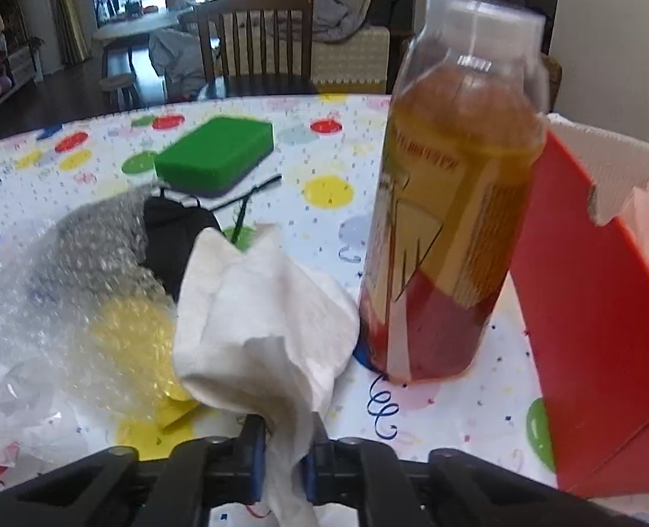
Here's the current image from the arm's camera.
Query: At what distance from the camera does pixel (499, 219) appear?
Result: 163 mm
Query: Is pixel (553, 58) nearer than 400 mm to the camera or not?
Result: No
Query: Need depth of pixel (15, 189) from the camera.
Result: 389 mm
